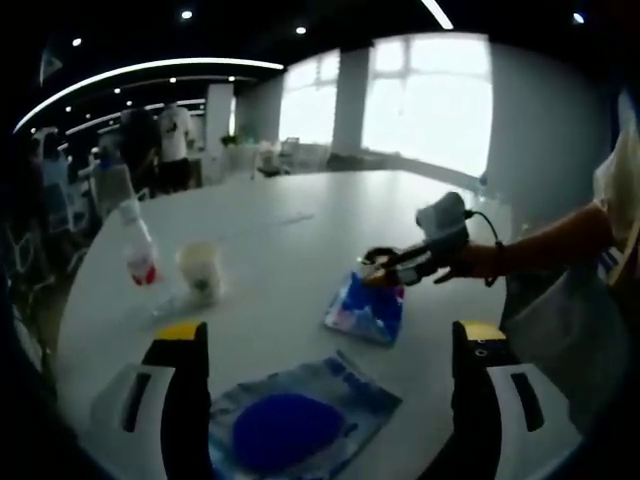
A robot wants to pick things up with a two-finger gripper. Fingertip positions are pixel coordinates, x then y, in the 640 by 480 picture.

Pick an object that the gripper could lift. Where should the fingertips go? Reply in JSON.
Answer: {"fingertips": [[175, 277], [225, 264]]}

